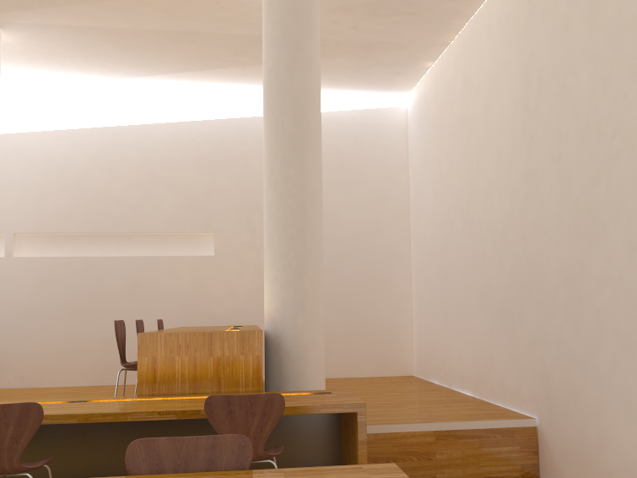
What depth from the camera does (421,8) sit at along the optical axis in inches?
236

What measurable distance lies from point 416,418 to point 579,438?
1.14 m

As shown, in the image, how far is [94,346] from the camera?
8.16 meters

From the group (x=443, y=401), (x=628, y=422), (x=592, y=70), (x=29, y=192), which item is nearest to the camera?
(x=628, y=422)

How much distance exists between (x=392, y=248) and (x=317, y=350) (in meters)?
3.52

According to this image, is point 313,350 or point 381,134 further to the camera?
point 381,134

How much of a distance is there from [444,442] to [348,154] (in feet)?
14.9

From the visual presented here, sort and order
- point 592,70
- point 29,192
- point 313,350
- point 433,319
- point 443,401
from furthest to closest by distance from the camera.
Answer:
point 29,192 > point 433,319 > point 443,401 > point 313,350 > point 592,70

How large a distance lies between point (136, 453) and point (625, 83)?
9.33 ft

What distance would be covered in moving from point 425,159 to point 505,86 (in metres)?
2.50

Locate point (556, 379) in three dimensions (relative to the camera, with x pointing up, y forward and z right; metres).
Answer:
(-0.86, 4.50, 1.45)

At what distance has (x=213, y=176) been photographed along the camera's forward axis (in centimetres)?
846

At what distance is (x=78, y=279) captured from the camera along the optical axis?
821 centimetres

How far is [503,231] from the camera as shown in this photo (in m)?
5.45

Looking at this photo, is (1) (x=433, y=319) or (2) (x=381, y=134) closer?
(1) (x=433, y=319)

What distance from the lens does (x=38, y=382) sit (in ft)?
26.5

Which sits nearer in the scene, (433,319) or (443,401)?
(443,401)

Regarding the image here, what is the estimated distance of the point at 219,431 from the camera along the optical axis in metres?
3.65

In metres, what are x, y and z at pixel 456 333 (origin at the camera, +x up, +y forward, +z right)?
(-0.85, 6.72, 1.25)

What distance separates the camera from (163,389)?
4.62 meters

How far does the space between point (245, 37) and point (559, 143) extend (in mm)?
3416

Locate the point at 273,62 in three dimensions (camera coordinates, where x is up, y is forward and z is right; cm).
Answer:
(127, 539, -32)

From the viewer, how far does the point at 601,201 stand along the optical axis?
3.91m
